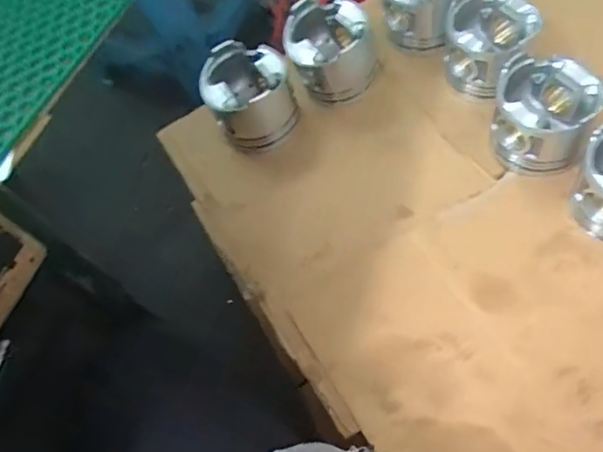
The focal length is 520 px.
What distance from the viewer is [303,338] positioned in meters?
0.561

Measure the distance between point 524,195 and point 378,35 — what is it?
1.026ft

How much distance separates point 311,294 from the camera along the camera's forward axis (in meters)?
0.569

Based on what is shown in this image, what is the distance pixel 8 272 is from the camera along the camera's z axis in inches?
18.13

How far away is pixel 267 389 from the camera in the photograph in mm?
1036

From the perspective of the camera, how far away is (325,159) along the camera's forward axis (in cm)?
68.5

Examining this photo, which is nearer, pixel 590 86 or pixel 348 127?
pixel 590 86

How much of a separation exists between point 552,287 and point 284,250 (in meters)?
0.299

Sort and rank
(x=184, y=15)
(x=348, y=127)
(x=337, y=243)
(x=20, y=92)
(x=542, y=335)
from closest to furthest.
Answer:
(x=20, y=92) < (x=542, y=335) < (x=337, y=243) < (x=348, y=127) < (x=184, y=15)

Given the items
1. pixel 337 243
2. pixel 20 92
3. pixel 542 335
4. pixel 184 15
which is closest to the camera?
pixel 20 92

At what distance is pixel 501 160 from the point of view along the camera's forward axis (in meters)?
0.616

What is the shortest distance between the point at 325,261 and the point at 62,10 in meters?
0.349

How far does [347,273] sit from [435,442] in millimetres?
191

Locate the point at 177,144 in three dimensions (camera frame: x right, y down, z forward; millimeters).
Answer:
(-166, -110, 709)

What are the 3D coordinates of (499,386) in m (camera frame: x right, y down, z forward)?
(0.198, 0.161, 0.507)

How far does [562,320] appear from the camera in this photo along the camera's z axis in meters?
0.525

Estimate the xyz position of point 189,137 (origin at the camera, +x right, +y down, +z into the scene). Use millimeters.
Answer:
(-148, -118, 701)

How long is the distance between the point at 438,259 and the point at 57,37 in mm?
414

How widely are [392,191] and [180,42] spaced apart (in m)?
0.627

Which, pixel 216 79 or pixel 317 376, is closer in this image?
pixel 317 376

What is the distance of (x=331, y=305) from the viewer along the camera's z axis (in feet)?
1.827

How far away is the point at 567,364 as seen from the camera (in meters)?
0.506
